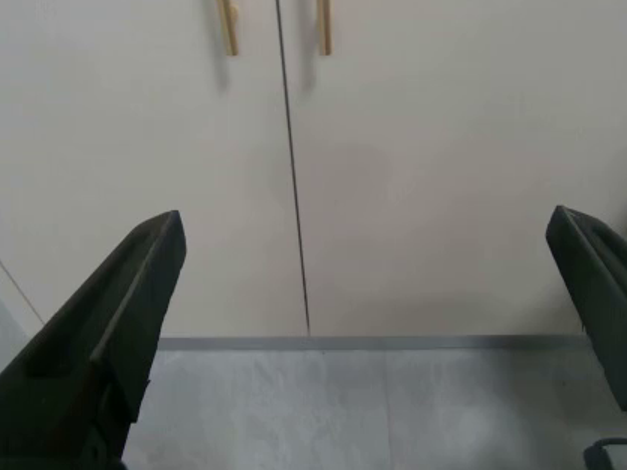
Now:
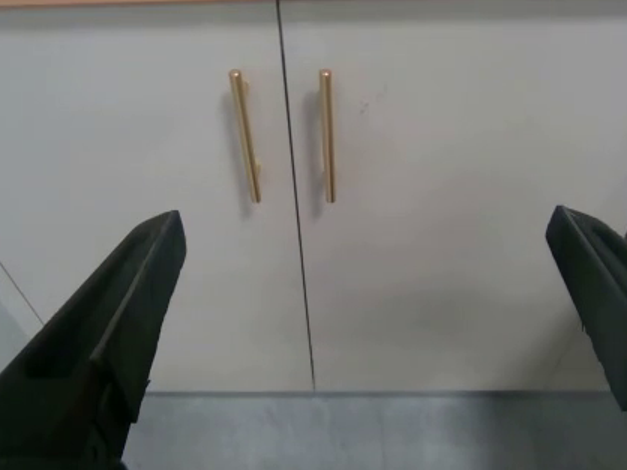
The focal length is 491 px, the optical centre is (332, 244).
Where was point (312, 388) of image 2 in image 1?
[307, 333]
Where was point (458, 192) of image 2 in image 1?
[481, 51]
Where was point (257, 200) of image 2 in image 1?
[234, 54]
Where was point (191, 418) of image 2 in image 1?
[170, 374]
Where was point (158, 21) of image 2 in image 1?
out of view
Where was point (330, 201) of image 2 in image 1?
[325, 55]
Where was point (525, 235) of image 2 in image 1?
[561, 115]
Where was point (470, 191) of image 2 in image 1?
[496, 49]
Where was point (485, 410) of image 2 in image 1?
[501, 363]
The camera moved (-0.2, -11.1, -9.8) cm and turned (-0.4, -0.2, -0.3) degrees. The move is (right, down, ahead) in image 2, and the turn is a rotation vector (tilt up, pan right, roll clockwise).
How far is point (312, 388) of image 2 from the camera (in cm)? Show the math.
In image 1: (307, 333)
Lens distortion: small
Without the rotation = (307, 333) rotated by (0.4, 0.2, 0.3) degrees = (308, 329)
Disparity in y = 329 - 388 = -59 px
Pixels from centre = 329 - 244 = 85 px
Depth = (focal length * move down - pixels from centre * move ahead) / disparity = (491 * (-11.1) - 85 * (-9.8)) / (-59) = (-5450.1 - (-833)) / (-59) = -4617.1 / (-59) = 78.3 cm
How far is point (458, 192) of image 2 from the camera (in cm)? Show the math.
In image 1: (481, 51)
Lens distortion: small
Without the rotation = (481, 51) rotated by (0.4, 0.2, 0.3) degrees = (484, 48)
Disparity in y = 48 - 192 = -144 px
Pixels from centre = 48 - 244 = -196 px
Depth = (focal length * move down - pixels from centre * move ahead) / disparity = (491 * (-11.1) - (-196) * (-9.8)) / (-144) = (-5450.1 - 1920.8) / (-144) = -7370.9 / (-144) = 51.2 cm
